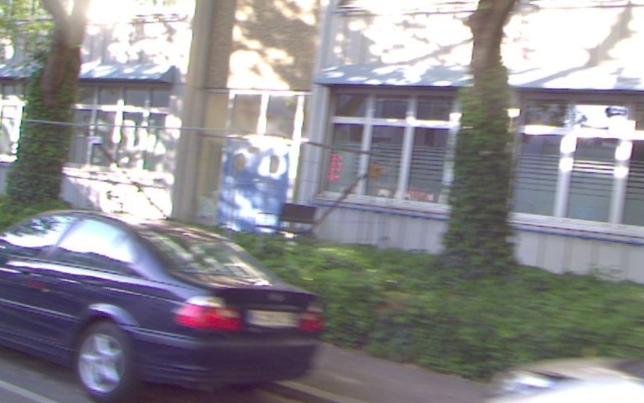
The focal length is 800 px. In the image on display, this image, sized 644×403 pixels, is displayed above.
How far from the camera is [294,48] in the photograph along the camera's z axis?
1793 centimetres

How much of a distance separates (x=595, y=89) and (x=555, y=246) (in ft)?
8.39

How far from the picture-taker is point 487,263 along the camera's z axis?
998 cm

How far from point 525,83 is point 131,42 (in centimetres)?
1083

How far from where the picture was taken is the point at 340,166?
16.6 metres

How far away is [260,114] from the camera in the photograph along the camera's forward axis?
69.3 ft

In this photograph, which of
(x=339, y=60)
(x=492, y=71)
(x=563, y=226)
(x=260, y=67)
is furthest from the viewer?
(x=260, y=67)

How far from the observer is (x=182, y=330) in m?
5.96

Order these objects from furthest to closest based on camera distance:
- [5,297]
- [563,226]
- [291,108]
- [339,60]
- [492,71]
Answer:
[291,108]
[339,60]
[563,226]
[492,71]
[5,297]

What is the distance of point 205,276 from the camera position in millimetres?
6315

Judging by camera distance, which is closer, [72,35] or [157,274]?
[157,274]

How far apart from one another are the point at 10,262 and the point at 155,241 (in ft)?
4.72

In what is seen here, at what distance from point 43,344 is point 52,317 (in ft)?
0.74

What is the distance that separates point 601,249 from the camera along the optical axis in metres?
12.5

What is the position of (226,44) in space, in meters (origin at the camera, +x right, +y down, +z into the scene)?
(-2.15, -3.49, 19.24)

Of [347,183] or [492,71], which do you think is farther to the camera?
[347,183]

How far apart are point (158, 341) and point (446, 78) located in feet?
31.1

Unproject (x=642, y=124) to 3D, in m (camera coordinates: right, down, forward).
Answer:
(6.34, -1.47, 15.26)

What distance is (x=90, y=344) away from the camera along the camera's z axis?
6.43 meters

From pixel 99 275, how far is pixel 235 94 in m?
12.9

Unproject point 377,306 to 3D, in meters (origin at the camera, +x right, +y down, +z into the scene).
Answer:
(0.66, 1.19, 9.37)

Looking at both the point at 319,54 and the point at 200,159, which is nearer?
the point at 319,54

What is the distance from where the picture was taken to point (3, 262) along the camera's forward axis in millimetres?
7343
